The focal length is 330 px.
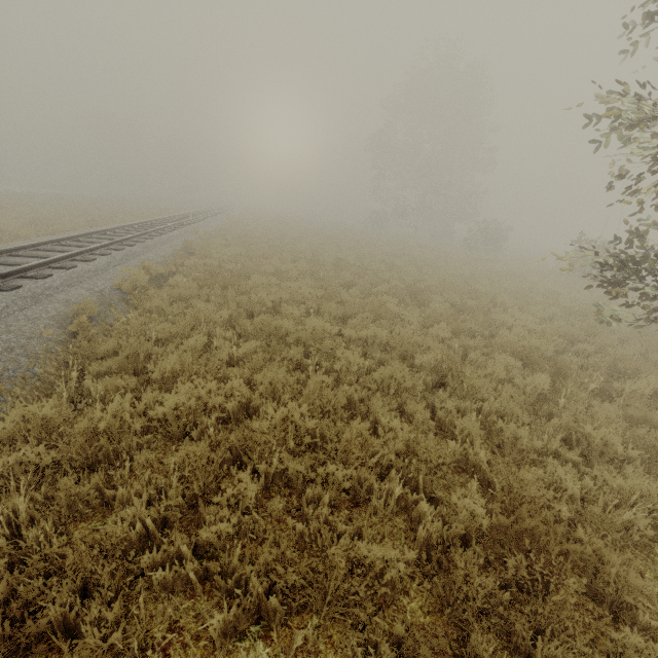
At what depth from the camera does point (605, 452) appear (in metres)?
4.44

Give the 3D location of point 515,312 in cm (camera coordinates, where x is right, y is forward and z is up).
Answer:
(600, 1058, 55)

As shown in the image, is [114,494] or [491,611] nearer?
[491,611]

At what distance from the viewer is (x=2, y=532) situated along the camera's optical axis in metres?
2.73

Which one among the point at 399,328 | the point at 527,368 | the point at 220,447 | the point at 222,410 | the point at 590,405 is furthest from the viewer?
the point at 399,328

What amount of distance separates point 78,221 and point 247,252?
1138 centimetres

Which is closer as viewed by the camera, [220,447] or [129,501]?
[129,501]

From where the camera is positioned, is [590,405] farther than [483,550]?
Yes

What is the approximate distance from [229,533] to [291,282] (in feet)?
26.7

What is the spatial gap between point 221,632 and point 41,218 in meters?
22.9

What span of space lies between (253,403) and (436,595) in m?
2.94

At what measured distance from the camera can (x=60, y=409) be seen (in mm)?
3920

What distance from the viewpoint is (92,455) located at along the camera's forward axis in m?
3.66

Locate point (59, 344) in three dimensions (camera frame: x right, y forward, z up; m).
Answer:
(-4.52, 5.51, -0.27)

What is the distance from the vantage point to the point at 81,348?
17.6 feet

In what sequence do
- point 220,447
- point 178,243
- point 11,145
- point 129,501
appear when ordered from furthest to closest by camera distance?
point 11,145 → point 178,243 → point 220,447 → point 129,501

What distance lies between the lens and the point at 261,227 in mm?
27422

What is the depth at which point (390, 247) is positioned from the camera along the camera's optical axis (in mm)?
23641

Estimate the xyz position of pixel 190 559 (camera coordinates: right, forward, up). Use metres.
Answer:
(-1.17, 2.79, -1.96)

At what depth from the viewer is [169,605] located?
8.09 feet

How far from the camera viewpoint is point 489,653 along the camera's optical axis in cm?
234
